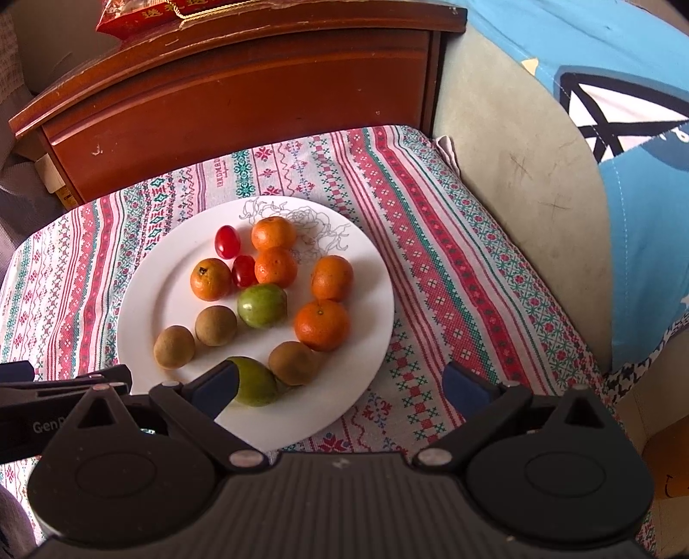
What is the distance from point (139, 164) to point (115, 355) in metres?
0.22

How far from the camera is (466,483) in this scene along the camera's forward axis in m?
0.05

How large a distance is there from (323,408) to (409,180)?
22.4 centimetres

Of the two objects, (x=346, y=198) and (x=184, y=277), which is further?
(x=346, y=198)

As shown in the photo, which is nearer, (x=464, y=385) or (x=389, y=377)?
(x=464, y=385)

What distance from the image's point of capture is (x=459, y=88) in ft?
0.89

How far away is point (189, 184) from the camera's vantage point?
0.984ft

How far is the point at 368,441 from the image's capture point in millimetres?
175

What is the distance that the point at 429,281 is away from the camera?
0.757ft

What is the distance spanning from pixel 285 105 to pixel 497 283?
10.32 inches

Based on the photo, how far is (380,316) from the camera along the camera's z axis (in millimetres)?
207

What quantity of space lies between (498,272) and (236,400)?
8.10 inches

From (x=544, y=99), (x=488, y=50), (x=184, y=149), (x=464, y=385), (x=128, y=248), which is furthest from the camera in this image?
(x=184, y=149)

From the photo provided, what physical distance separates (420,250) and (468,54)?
211 millimetres

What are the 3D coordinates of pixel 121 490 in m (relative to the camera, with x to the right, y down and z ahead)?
(-0.039, 0.036, 0.038)

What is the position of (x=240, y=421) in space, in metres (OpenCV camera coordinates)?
(-0.059, 0.078, 0.173)

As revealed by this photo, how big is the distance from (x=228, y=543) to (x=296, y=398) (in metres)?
0.15

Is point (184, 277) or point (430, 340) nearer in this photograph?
point (430, 340)

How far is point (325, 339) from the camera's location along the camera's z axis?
188mm

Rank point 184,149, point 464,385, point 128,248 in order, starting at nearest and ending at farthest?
point 464,385 < point 128,248 < point 184,149

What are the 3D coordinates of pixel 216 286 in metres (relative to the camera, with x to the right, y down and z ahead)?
(-0.085, -0.002, 0.210)

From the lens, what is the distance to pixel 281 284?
21.5 cm

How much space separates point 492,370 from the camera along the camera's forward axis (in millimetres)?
193
